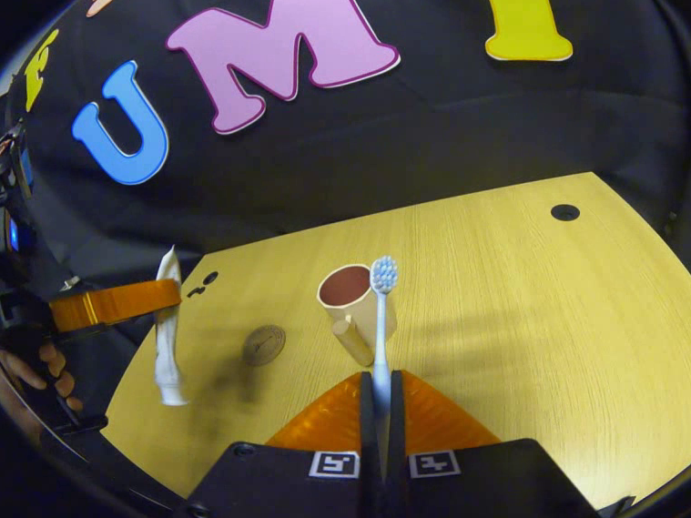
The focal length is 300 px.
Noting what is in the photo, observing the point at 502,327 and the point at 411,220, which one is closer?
the point at 502,327

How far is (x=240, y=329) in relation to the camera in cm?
54.1

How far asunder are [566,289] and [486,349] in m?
0.15

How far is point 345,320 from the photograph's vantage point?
305 millimetres

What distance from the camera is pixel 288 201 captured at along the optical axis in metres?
0.66

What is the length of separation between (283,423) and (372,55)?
0.63 m

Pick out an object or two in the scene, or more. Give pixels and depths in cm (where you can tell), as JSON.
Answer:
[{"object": "toothpaste", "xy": [166, 338]}, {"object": "white toothbrush", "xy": [382, 309]}, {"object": "yellow wooden desk", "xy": [523, 319], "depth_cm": 31.6}, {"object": "round brown coaster", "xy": [264, 344], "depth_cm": 48.1}]

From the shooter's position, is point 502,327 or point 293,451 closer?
point 293,451

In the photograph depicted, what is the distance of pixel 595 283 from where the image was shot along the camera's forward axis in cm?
29.2

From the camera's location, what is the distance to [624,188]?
42.6 cm

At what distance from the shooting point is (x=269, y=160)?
56.0 cm

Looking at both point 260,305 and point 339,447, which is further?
point 260,305

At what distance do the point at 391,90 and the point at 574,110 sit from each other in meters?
0.36

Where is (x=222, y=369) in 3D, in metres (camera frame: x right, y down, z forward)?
(-0.226, 0.225, 0.465)

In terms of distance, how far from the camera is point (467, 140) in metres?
0.48

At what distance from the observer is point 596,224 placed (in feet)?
1.19

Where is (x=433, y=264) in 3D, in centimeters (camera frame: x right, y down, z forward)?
(14.6, 1.1, 47.3)

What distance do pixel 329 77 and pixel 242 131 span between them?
0.21 meters
